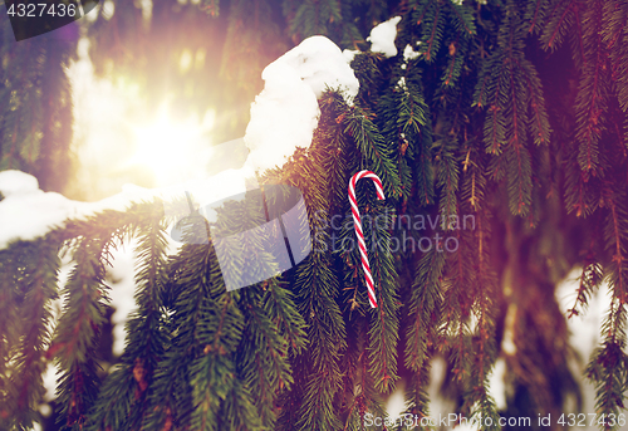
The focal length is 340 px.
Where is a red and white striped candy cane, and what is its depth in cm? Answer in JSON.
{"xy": [359, 228], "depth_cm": 35.3}
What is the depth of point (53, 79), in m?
0.466
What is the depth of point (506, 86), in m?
0.416
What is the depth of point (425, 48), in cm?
40.8
